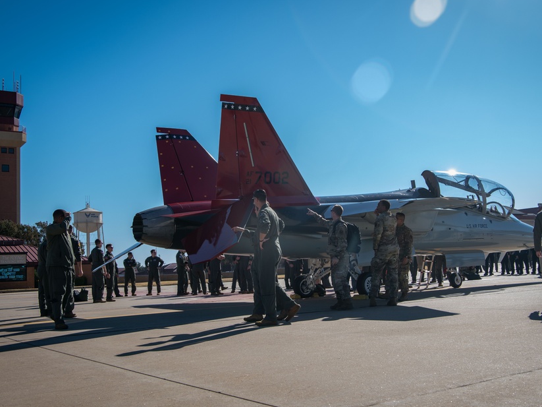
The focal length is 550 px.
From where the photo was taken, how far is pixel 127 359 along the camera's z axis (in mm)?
5092

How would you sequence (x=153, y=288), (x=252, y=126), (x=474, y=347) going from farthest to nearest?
1. (x=153, y=288)
2. (x=252, y=126)
3. (x=474, y=347)

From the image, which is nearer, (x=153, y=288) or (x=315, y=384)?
(x=315, y=384)

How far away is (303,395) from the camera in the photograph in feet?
11.4

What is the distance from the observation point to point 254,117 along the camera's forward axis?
1088 cm

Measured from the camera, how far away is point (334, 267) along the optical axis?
30.2ft

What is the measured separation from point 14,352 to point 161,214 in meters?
5.83

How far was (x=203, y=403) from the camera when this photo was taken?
3.39m

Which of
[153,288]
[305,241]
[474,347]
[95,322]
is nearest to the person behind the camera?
[474,347]

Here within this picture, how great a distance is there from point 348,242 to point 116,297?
11.1 m

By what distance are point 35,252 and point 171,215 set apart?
26705 mm

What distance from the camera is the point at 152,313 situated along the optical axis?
1020 cm

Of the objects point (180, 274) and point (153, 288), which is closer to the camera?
point (180, 274)

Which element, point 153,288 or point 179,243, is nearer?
point 179,243

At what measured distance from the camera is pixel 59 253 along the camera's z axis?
324 inches

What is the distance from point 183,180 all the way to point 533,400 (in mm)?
11330

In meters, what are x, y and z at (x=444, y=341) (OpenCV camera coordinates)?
(1.66, 1.32, 5.20)

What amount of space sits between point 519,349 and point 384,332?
1710mm

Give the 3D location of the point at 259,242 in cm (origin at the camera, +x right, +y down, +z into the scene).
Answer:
(-15, 52, 741)

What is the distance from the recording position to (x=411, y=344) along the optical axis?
5170mm

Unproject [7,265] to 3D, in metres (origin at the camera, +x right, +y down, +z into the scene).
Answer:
(-15.03, 3.53, 31.79)

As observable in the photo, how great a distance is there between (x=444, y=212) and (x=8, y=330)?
1086 centimetres

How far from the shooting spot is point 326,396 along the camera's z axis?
342 cm
